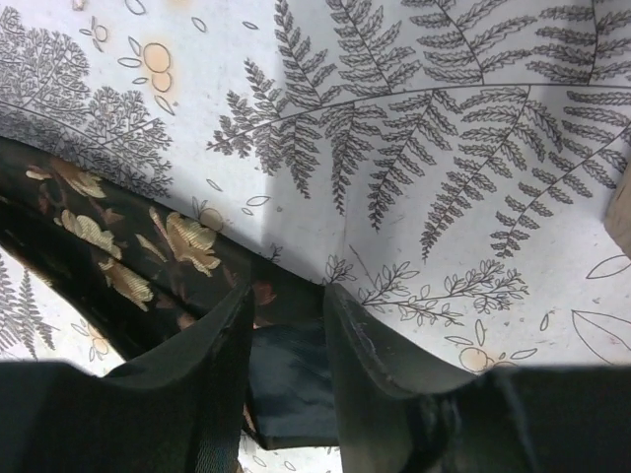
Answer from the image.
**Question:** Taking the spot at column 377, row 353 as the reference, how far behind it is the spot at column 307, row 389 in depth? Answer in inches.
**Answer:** 3.0 inches

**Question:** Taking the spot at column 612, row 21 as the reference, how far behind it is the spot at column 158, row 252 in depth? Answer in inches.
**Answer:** 2.3 inches

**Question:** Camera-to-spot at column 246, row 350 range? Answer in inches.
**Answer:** 5.0 inches

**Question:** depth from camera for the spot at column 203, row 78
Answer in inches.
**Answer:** 5.6 inches

